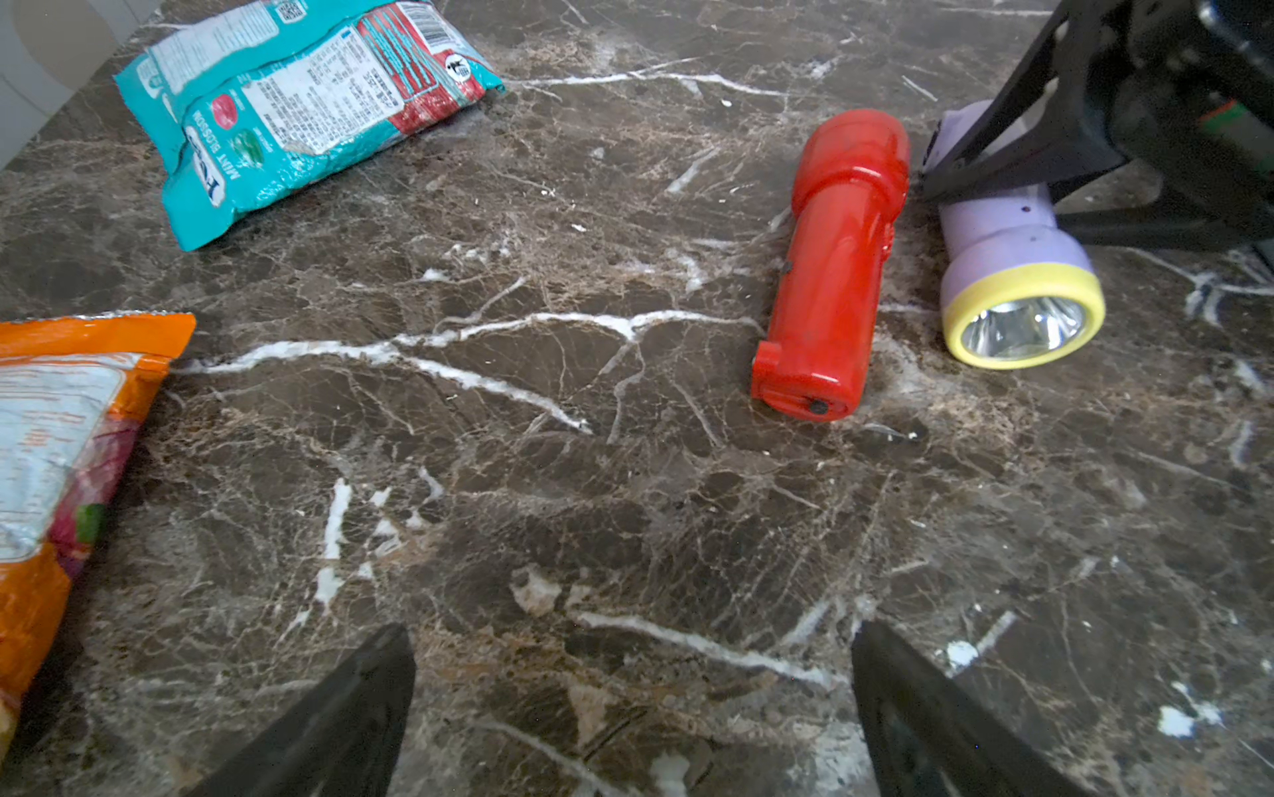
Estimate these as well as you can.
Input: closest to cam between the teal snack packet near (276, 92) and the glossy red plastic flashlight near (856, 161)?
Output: glossy red plastic flashlight
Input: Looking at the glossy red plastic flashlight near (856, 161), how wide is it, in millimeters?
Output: 34
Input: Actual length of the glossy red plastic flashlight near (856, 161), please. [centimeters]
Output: 12.4
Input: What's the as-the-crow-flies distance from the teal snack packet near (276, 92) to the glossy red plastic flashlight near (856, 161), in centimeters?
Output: 26.4
